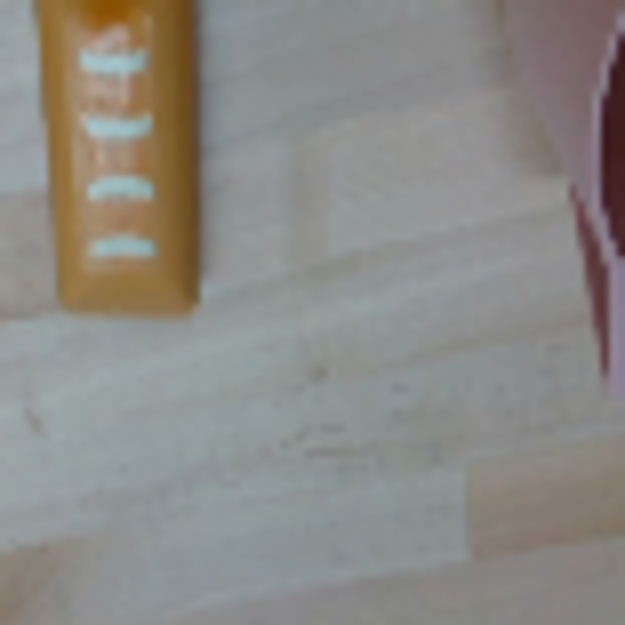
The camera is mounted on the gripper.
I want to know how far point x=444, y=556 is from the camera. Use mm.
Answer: 375 mm
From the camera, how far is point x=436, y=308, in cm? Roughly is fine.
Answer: 34 cm
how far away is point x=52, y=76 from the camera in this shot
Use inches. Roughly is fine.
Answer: 11 in
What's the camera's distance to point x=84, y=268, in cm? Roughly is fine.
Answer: 30 cm
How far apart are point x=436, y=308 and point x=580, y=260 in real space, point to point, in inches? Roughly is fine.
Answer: 2 in
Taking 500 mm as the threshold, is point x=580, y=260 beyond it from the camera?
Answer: no
